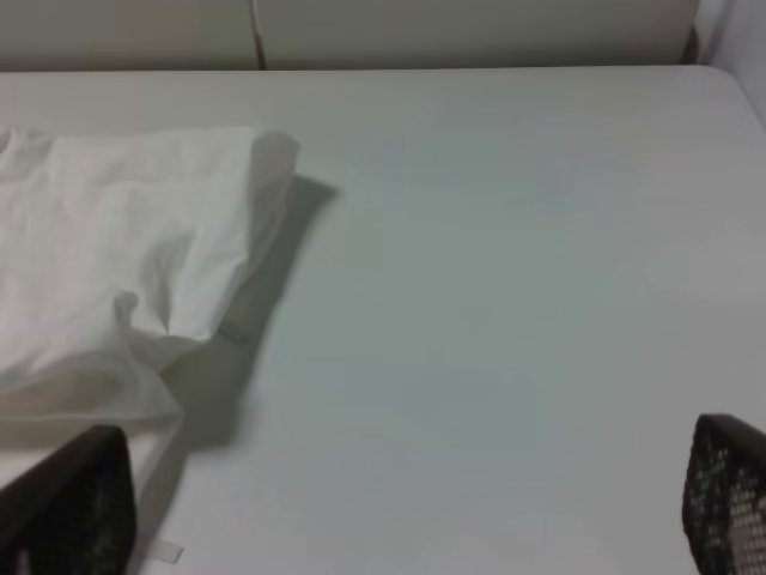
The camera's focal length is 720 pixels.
<question>gripper to the white cloth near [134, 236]: go left or go right?</question>
<answer>left</answer>
<question>Advance the TCP 7.8 inches along its approach direction: would it remain short of the white cloth? Write 1 for yes and 0 for no.</question>
<answer>1</answer>
